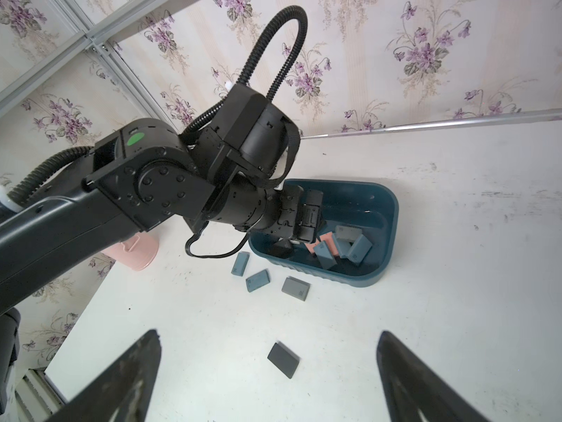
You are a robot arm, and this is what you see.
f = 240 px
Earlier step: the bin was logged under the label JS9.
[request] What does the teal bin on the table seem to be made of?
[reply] Plastic
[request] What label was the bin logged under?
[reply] The bin was logged under the label JS9.
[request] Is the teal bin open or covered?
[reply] The teal bin is open at the top.
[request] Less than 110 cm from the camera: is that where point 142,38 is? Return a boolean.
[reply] True
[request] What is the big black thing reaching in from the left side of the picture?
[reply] A robot arm
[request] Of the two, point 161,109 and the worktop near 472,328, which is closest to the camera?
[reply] worktop near 472,328
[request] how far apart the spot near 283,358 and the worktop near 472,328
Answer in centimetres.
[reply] 25.4
